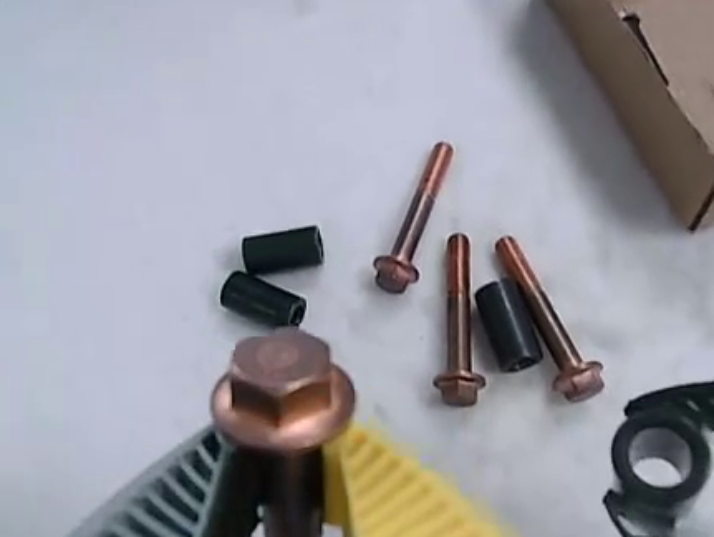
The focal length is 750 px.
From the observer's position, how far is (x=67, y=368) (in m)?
0.329

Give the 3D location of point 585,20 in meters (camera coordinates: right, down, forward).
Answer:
(0.098, -0.106, 0.332)

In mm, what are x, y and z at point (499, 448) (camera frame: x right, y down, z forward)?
(55, 69, 291)

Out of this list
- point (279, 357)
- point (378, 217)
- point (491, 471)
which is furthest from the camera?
point (378, 217)

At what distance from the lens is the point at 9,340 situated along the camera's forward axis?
0.338m

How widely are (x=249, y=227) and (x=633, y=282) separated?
16.7 cm

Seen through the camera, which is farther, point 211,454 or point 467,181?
point 467,181

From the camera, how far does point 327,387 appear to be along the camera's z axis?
104mm

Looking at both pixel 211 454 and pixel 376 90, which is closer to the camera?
pixel 211 454

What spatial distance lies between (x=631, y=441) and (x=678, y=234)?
184 millimetres

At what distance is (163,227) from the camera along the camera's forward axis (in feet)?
1.147

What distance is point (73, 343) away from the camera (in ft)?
1.092

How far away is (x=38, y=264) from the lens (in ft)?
1.151

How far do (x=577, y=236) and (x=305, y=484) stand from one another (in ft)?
0.783

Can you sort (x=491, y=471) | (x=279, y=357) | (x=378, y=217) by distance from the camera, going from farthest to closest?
1. (x=378, y=217)
2. (x=491, y=471)
3. (x=279, y=357)

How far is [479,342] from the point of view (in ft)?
1.009

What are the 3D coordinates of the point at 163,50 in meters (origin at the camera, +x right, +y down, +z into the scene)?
(-0.101, -0.113, 0.388)

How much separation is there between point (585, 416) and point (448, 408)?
52 mm

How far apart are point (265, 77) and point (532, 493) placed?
0.230 metres

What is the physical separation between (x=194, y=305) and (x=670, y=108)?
21.0 centimetres

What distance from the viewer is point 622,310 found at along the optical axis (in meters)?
0.305

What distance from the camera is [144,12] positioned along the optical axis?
1.311ft

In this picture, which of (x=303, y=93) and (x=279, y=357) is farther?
(x=303, y=93)
